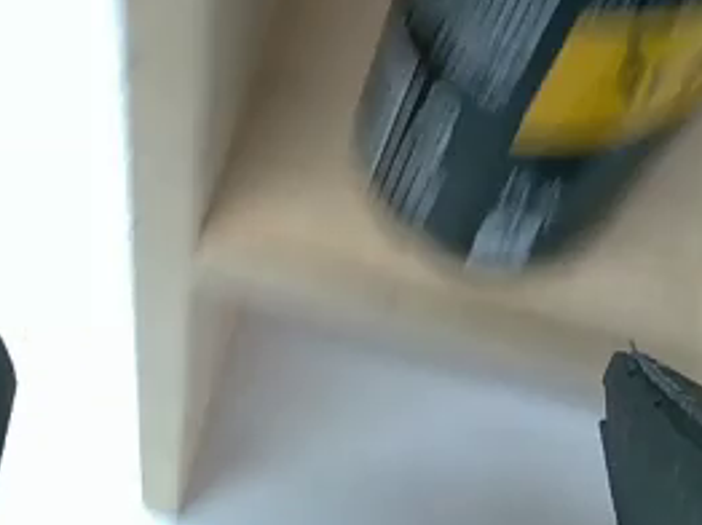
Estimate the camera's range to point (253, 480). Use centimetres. 39.7 centimetres.
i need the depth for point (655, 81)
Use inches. 6.3 inches.
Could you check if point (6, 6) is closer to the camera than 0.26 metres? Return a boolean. False
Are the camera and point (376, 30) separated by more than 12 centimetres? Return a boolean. True
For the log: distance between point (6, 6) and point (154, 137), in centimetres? 33.9 centimetres.
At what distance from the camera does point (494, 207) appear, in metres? 0.192 metres.
